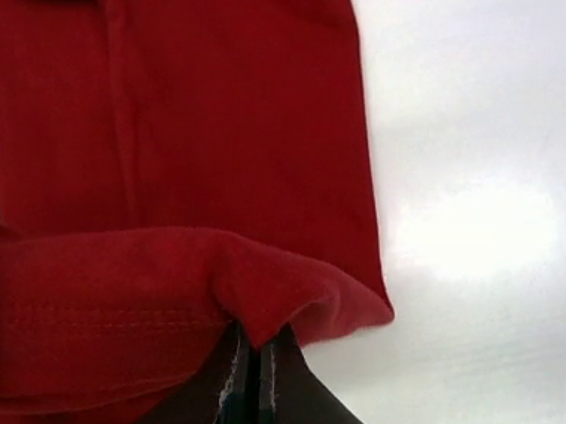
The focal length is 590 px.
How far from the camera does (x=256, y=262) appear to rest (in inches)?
5.22

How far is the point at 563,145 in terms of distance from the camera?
298mm

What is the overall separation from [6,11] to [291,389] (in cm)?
31.6

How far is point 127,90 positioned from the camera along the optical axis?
31.0cm

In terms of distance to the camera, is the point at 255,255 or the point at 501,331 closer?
the point at 255,255

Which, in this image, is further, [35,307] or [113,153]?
[113,153]

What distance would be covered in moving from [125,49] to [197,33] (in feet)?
0.127

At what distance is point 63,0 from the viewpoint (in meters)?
0.331

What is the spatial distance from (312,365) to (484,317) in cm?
8.9

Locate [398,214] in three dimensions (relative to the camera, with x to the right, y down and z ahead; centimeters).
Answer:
(5.9, 0.2, 30.0)

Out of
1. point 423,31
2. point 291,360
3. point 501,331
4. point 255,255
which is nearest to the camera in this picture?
point 291,360

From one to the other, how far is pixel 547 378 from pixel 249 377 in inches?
8.87

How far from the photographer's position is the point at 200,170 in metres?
0.301

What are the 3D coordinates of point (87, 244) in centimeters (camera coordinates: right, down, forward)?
(-5.0, 0.9, 15.1)

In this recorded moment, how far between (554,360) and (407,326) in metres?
0.073

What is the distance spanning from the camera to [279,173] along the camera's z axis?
29.7cm

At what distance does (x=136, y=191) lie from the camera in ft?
0.988

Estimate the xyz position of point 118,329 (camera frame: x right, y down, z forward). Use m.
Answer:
(-0.041, 0.029, 0.145)

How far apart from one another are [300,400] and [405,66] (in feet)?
0.833

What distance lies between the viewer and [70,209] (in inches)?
12.08

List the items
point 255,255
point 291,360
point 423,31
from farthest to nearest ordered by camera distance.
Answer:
point 423,31 > point 255,255 > point 291,360

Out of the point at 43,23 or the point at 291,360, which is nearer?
the point at 291,360

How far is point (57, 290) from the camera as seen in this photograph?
14.6 cm
